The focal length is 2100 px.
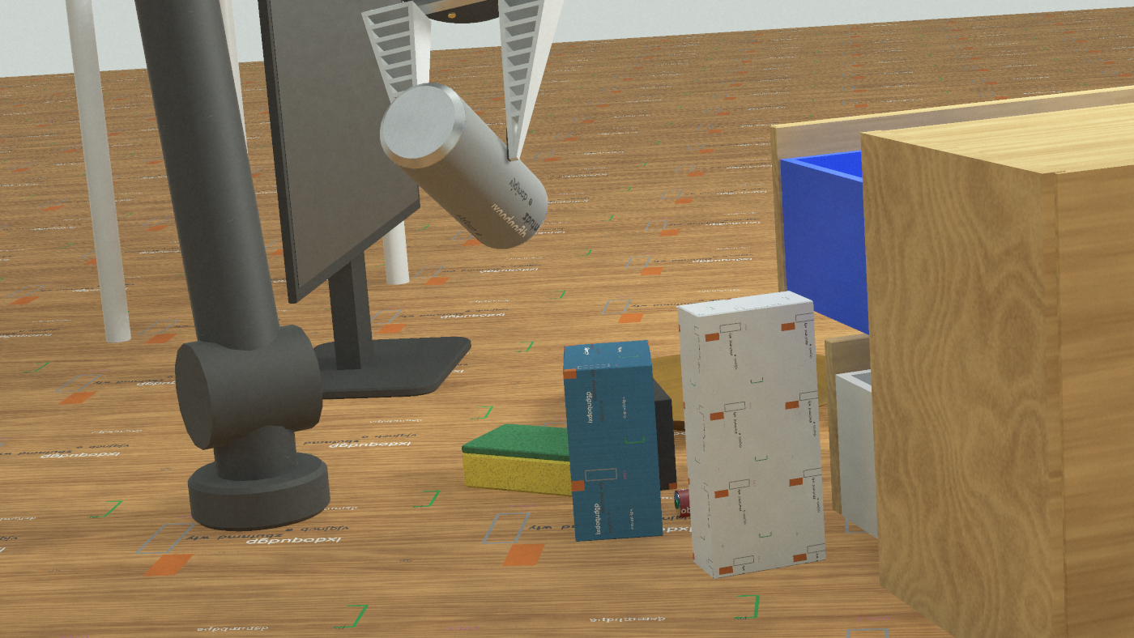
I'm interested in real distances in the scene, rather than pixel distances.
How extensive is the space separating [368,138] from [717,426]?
81.4 centimetres

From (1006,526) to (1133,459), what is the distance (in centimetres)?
8.9

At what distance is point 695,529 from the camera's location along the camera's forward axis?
1.465m

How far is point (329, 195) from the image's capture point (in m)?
1.976

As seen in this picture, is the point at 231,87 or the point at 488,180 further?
the point at 231,87

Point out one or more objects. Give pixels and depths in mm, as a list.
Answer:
- box (612,440): 1527 mm
- monitor (341,190): 2020 mm

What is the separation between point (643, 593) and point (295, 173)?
0.619 m

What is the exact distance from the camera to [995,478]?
122.1cm

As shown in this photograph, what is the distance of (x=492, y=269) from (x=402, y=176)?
39.5 cm

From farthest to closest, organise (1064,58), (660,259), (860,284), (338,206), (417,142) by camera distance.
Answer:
(1064,58)
(660,259)
(338,206)
(860,284)
(417,142)

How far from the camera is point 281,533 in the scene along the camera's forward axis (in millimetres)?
1615

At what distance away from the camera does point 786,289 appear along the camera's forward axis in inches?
61.41

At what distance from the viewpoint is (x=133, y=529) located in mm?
1656

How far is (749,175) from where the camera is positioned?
328.4cm

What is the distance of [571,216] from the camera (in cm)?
301.4

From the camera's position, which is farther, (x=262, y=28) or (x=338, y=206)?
(x=338, y=206)

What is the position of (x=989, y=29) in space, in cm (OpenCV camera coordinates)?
(111.7, -76.6, 554.9)

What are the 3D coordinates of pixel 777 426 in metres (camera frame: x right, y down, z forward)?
(0.144, 0.073, 1.433)
